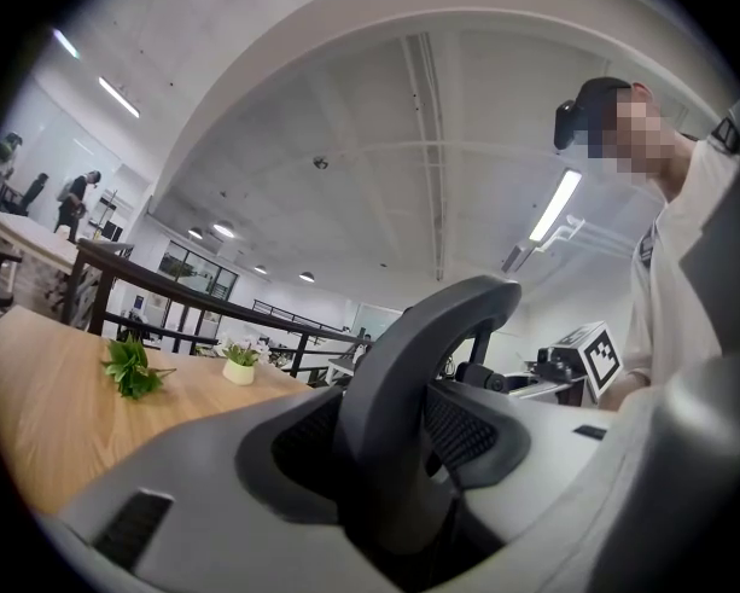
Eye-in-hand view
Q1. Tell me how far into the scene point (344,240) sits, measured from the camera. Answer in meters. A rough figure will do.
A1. 4.86 m

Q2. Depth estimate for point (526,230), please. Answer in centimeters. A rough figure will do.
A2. 229 cm

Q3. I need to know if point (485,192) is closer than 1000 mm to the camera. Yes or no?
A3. no

